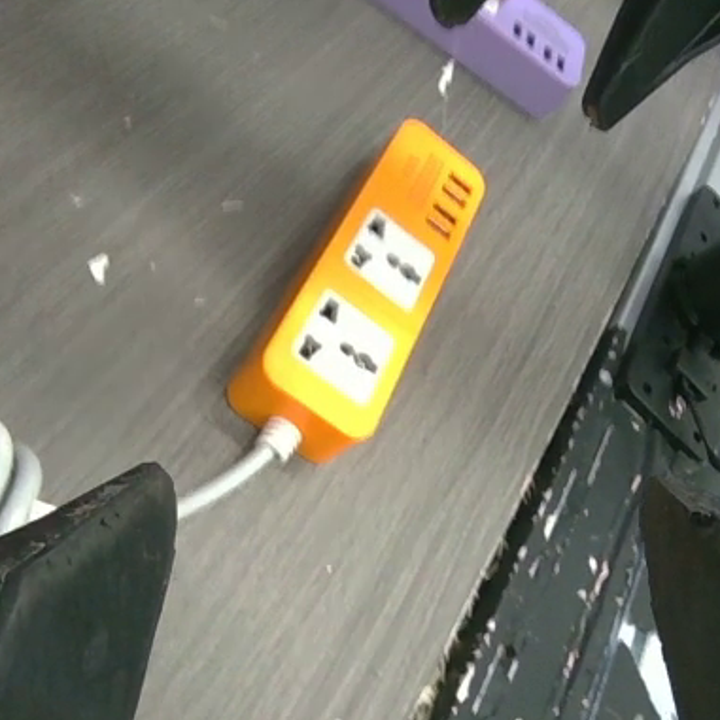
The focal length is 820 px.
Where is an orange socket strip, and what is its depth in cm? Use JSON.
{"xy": [316, 378], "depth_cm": 28.8}
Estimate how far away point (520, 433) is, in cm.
37.8
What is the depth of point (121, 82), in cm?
32.4
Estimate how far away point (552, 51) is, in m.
0.449
